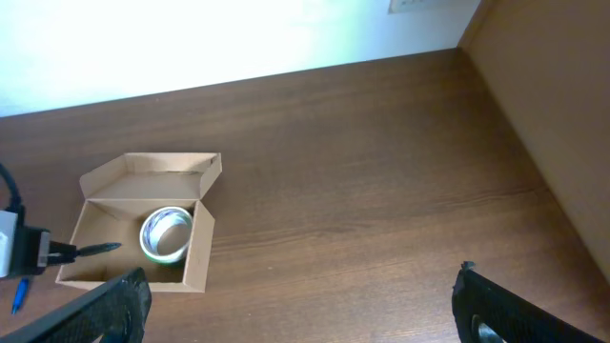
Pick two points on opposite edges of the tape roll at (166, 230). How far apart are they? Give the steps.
Real span ≈ 9.1 cm
Edges: (159, 262), (171, 207)
Span in the image = √((171 - 159)² + (262 - 207)²) = 56 px
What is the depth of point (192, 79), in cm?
73.6
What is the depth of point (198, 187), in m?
0.556
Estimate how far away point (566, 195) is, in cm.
58.8
